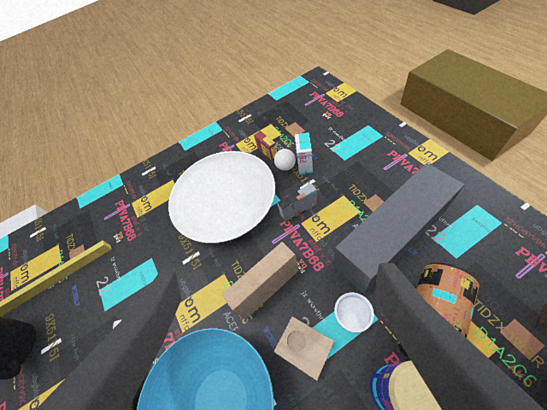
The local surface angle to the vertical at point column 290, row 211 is 0°.
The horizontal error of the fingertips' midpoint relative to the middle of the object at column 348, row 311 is 8.0 centimetres.
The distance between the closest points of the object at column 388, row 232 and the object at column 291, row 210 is 10.1 centimetres.
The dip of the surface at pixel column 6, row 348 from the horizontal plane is 88°.
